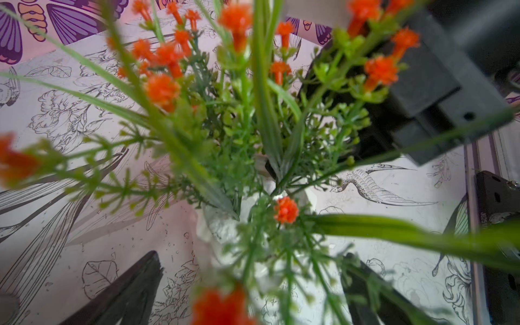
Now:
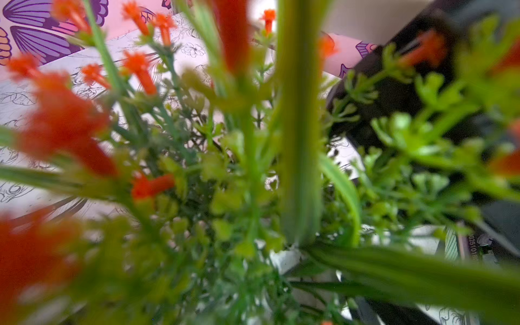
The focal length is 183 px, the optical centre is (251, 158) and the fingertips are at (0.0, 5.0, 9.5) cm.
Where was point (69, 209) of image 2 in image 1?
[105, 167]
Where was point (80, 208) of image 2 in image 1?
[115, 168]
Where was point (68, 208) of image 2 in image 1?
[105, 167]
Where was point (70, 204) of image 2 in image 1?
[102, 165]
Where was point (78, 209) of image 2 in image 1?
[112, 168]
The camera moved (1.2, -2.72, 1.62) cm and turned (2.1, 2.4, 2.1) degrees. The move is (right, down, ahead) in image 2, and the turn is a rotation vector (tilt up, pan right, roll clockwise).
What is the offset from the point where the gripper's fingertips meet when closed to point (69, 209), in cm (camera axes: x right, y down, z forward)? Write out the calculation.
Match in image 1: (105, 167)
Lens distortion: small, but non-square pixels can throw off triangulation
Depth by eye ≈ 20.2 cm
Right of the camera ≈ -20.2 cm
Down from the camera ≈ 5.3 cm
From the fingertips = (right, down, depth) - fingertips = (-20.2, 5.3, 20.2) - (0.0, 5.0, 9.5) = (-20.2, 0.3, 10.7) cm
Between the fingers? no
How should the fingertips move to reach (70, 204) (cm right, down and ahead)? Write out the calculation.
Match in image 1: (102, 165)
Lens distortion: small, but non-square pixels can throw off triangulation
Depth by eye ≈ 20.6 cm
Right of the camera ≈ -20.5 cm
Down from the camera ≈ 4.8 cm
From the fingertips = (right, down, depth) - fingertips = (-20.5, 4.8, 20.6) - (0.0, 5.0, 9.5) = (-20.5, -0.2, 11.1) cm
Between the fingers? no
